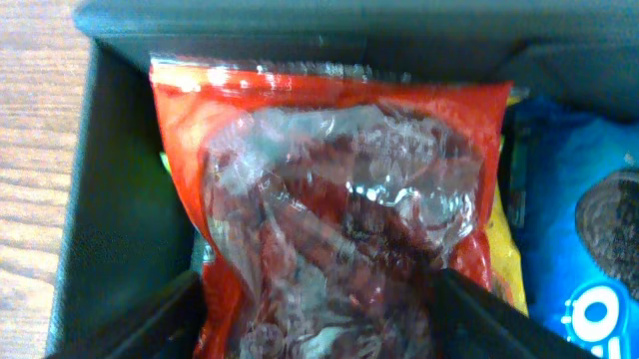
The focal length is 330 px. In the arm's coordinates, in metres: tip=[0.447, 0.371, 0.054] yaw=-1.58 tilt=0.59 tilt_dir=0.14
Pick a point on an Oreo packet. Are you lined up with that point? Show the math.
Oreo packet: at (573, 193)
Spot straight below the gripper: (315, 296)
Gap right in the image ≈ 0.087 m
Gap up in the image ≈ 0.032 m
Image right, in the arm's axes = (cos(yaw), sin(yaw)) = (cos(-1.58), sin(-1.58)) = (-0.009, -1.000)
Image up, in the arm's axes = (-sin(yaw), cos(yaw)) = (1.000, -0.009)
Move = gap right × image right + gap up × image up = 0.087 × (-0.009, -1.000) + 0.032 × (1.000, -0.009) = (0.031, -0.087) m
New position = tip + move = (0.447, 0.371) + (0.031, -0.087) = (0.478, 0.284) m
Distance to move = √(0.031² + (-0.087)²) = 0.092 m
Lined up (within 0.02 m)? 0.092 ≥ 0.02, so no
